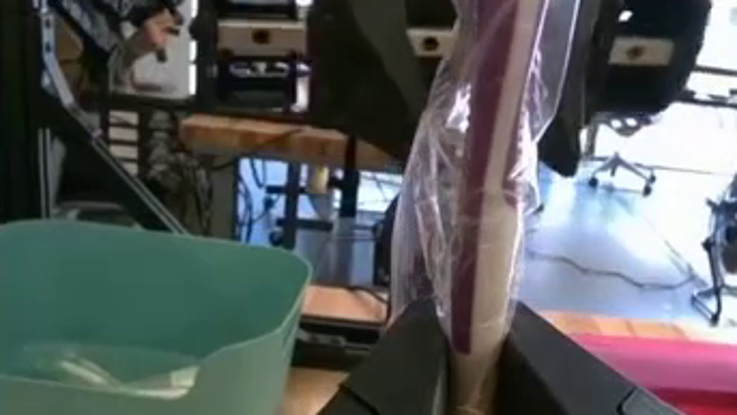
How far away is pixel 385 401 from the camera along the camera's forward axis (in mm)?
72

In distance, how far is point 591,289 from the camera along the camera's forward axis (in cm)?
301.6

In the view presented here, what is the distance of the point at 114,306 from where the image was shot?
63.6 centimetres

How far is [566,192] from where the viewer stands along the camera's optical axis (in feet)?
14.744

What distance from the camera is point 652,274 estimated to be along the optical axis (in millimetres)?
3260

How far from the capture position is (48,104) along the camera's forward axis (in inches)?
23.74

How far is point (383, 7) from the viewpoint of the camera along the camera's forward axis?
0.728 ft

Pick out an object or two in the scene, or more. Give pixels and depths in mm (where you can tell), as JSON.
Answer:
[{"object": "toothbrush", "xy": [482, 95]}, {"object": "shaft", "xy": [473, 336], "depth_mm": 92}]

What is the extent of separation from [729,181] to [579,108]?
3.940 m

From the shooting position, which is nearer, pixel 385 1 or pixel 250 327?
pixel 385 1

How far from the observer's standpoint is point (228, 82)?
0.259 m

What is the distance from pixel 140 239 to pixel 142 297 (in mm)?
53

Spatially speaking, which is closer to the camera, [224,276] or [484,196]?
[484,196]

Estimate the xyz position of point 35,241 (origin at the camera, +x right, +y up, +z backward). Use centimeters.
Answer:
(-28.4, -3.0, -61.8)

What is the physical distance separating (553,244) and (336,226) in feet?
4.358

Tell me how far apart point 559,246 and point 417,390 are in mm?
3619

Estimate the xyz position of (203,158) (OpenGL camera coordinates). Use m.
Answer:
(-0.390, 0.117, -1.697)

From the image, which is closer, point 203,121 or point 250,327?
point 250,327
